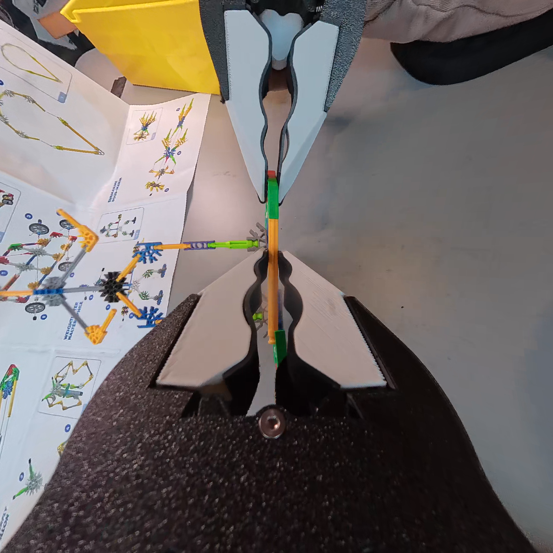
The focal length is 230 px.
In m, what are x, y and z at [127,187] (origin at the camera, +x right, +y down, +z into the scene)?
(-0.209, -0.124, 0.326)

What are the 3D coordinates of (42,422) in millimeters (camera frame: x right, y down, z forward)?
(-240, 149, 238)

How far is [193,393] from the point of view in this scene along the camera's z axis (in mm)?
62

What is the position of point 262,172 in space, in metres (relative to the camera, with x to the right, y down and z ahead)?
(-0.010, -0.073, 0.161)

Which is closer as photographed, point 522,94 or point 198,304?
point 198,304

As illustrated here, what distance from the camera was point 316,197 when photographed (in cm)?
23.6

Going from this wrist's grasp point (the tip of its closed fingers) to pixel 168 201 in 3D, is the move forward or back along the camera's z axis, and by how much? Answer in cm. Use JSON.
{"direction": "forward", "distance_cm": 14.0}

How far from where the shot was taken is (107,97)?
1.147 feet

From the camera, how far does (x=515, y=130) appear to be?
19.9 centimetres

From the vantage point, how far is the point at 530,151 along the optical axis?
0.625ft

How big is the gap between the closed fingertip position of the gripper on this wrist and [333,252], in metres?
0.08

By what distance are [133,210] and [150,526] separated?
1.128ft

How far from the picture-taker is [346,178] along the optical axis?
0.23 meters

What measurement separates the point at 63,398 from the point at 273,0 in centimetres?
37.4

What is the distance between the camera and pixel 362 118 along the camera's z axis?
249 millimetres

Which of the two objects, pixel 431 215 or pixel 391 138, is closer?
pixel 431 215

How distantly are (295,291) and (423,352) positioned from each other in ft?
0.42

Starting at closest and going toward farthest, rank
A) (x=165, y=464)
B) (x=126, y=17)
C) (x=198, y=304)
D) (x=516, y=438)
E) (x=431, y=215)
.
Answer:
(x=165, y=464)
(x=198, y=304)
(x=516, y=438)
(x=431, y=215)
(x=126, y=17)

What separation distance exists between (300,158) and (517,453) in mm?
229

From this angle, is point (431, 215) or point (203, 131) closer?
point (431, 215)

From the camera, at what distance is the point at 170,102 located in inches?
14.30

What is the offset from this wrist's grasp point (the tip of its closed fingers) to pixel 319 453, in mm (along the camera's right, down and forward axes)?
(9, 51, -105)

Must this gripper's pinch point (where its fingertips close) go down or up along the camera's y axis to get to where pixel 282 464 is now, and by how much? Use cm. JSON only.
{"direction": "down", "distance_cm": 5.1}

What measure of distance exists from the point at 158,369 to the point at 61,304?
1.034ft

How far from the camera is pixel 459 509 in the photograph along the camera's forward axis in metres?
0.04

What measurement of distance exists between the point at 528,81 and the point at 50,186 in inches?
20.77

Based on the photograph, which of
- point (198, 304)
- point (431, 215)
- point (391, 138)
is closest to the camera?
point (198, 304)
